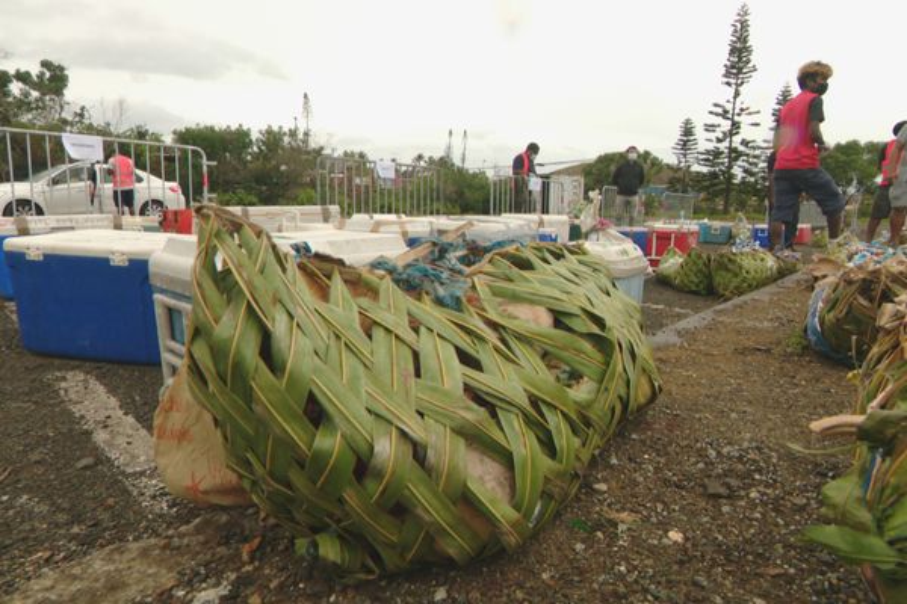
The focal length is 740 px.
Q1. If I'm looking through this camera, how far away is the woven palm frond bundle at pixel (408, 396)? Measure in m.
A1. ~1.038 m.

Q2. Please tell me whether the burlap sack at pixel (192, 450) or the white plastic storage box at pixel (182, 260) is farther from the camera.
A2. The white plastic storage box.

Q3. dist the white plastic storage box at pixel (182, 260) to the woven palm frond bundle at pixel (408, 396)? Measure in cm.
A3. ~89.7 cm.

